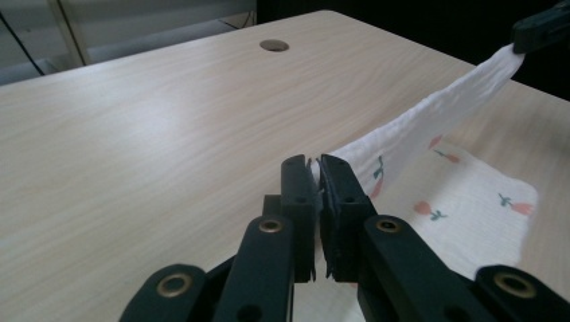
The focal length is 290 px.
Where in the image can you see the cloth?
(430, 117)

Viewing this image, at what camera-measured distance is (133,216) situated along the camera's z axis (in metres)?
0.227

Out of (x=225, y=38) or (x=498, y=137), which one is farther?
(x=225, y=38)

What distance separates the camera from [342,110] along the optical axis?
36.3 centimetres

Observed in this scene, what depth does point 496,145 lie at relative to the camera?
344 mm

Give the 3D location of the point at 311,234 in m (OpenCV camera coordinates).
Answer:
(0.007, 0.019, 0.075)

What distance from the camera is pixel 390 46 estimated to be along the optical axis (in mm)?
533

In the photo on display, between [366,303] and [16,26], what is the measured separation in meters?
1.456

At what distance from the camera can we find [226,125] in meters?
0.320

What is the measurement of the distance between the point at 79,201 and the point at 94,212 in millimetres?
18

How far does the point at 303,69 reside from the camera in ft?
1.418

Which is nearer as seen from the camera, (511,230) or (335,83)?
(511,230)

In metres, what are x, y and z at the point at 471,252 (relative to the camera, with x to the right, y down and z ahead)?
(0.149, 0.074, 0.232)

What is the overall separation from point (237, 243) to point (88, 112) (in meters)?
0.229

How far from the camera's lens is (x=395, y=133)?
167 mm

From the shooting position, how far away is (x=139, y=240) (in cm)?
21.3

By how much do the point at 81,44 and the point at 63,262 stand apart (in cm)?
134.8

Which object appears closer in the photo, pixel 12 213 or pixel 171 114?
pixel 12 213
